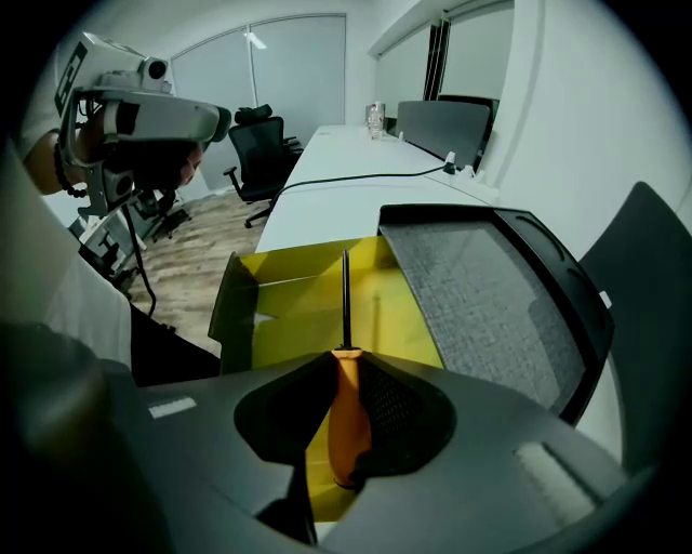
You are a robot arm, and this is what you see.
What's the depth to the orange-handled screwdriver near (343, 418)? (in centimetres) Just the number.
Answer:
9.4
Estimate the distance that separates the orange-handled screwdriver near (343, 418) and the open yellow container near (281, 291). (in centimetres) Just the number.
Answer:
13.1
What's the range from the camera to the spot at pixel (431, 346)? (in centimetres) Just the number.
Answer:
13.0
